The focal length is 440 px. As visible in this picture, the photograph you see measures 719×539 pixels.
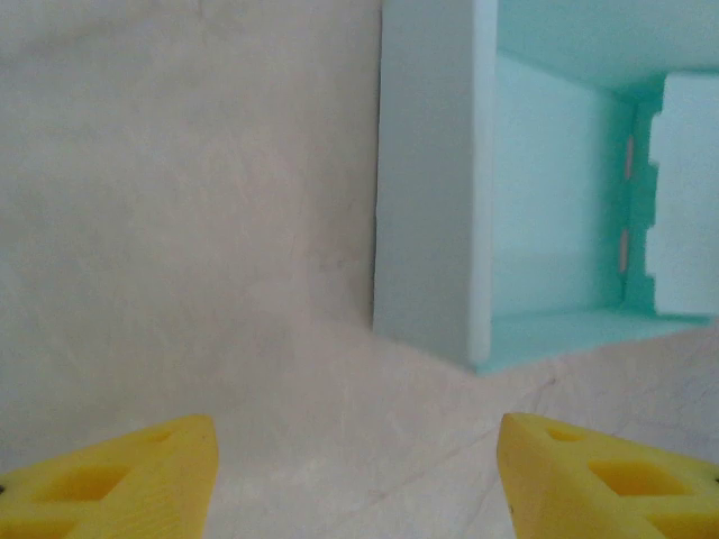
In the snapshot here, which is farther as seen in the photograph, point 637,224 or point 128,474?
point 637,224

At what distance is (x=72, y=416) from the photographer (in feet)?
0.318

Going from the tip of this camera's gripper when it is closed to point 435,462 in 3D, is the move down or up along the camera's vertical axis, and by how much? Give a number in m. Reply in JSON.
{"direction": "down", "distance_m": 0.034}

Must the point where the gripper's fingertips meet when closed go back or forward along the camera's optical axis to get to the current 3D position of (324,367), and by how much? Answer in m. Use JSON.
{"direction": "forward", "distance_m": 0.038}

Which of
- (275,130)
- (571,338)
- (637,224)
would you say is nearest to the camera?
(275,130)

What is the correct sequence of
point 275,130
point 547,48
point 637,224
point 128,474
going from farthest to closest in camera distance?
1. point 637,224
2. point 547,48
3. point 275,130
4. point 128,474

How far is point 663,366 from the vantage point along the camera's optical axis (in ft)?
0.832

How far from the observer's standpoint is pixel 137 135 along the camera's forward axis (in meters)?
0.100

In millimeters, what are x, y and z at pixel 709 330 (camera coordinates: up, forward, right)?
(-39, 287, 234)

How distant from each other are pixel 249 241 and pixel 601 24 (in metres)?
0.140

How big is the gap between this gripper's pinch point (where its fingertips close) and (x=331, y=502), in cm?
5.7

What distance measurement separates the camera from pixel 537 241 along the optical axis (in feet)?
0.593

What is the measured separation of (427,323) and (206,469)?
0.203 feet

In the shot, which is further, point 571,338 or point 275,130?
point 571,338

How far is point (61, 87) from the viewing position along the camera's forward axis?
0.091m

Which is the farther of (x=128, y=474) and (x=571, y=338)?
(x=571, y=338)

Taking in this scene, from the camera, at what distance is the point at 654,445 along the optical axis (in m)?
0.255

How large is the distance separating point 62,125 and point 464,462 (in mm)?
165

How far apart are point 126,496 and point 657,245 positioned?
0.204 m

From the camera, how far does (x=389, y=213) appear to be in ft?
0.424

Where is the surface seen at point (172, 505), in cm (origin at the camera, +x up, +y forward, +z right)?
(-3.9, 7.2, -3.0)

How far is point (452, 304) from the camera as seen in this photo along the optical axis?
0.352 ft

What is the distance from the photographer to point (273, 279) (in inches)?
4.72

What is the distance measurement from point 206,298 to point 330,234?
0.039m

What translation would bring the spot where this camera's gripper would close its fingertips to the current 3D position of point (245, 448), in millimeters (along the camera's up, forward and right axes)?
(-13, 27, -30)

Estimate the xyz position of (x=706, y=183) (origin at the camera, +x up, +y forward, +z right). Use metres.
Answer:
(0.036, 0.178, 0.144)

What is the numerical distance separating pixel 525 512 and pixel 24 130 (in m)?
0.123
